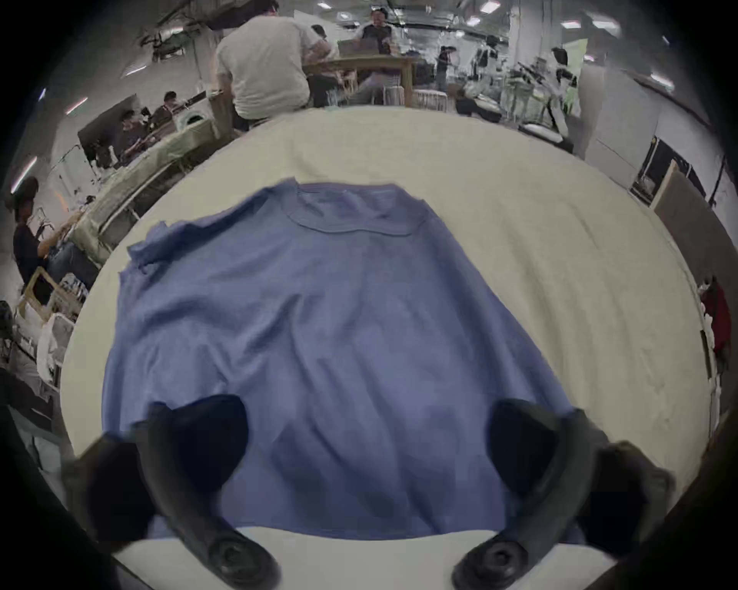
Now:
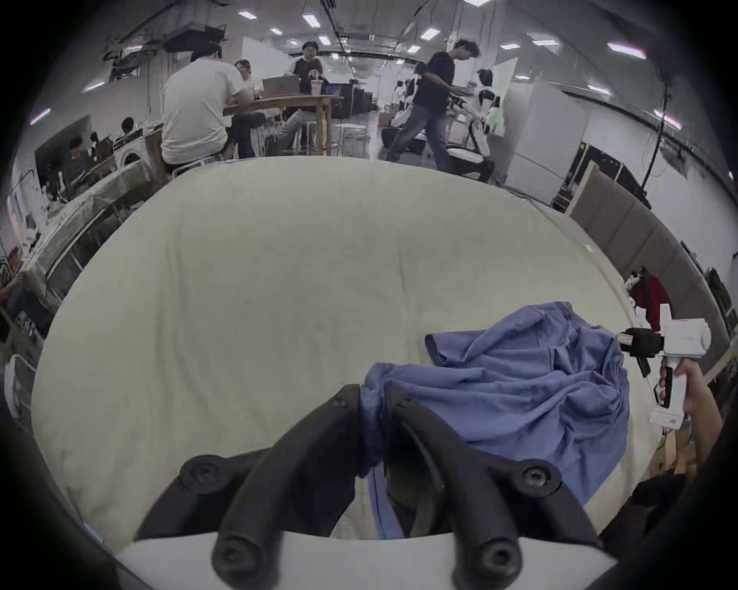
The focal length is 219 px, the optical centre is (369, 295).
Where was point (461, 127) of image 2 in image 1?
[537, 104]
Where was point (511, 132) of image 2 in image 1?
[587, 115]
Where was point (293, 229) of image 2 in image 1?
[476, 166]
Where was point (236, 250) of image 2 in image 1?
[422, 174]
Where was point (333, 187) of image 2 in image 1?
[479, 137]
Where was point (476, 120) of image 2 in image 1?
[554, 97]
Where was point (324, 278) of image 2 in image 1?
[545, 222]
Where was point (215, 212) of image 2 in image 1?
[353, 139]
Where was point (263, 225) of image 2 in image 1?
[435, 156]
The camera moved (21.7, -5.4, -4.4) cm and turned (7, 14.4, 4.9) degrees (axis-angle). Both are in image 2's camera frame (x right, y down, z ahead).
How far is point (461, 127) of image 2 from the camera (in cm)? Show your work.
Same point in image 1: (537, 104)
Lens distortion: too large to triangulate
Estimated depth ≈ 243.4 cm
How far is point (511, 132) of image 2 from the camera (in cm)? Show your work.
Same point in image 1: (587, 115)
Lens distortion: too large to triangulate
Estimated depth ≈ 203.4 cm
